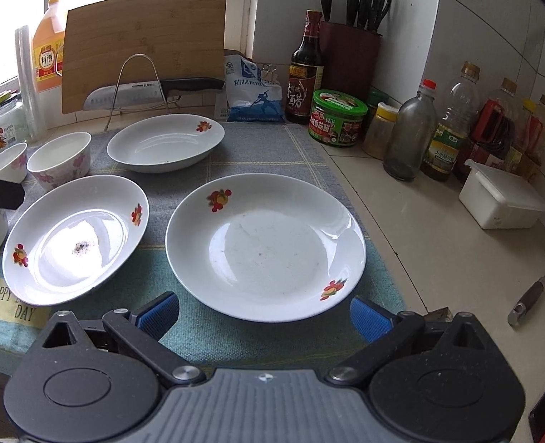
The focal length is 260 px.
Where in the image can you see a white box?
[500,200]

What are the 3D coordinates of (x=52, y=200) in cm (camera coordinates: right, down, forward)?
(-27.0, -3.0, 24.4)

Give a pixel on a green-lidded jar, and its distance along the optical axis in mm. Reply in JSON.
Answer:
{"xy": [337, 118], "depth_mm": 428}

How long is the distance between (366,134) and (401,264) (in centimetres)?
28.5

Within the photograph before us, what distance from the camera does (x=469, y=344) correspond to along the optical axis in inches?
2.52

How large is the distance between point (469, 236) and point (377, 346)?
14.83 inches

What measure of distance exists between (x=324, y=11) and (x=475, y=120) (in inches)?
14.43

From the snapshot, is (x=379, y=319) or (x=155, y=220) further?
(x=155, y=220)

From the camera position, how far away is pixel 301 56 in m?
0.447

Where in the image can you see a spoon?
(535,285)

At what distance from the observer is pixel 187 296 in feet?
0.701

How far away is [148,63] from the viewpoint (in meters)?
0.421

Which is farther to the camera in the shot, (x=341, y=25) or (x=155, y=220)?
(x=341, y=25)

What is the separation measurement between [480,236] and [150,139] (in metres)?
0.568

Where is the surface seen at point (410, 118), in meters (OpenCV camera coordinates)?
(0.213, -0.162, 0.352)

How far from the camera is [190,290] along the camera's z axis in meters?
0.180

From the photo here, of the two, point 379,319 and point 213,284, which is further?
point 213,284

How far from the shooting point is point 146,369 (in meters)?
0.051

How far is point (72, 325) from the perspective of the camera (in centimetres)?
6.4

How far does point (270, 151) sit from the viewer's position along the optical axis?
41.9 centimetres
